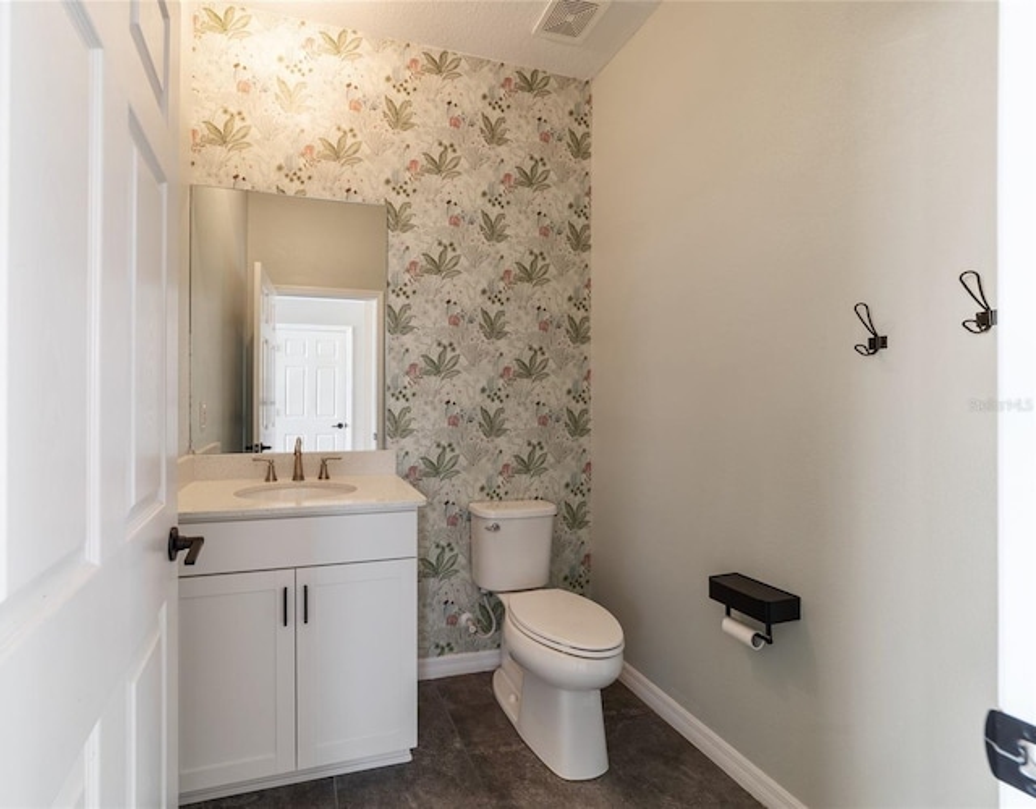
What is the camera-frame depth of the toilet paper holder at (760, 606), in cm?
154.2
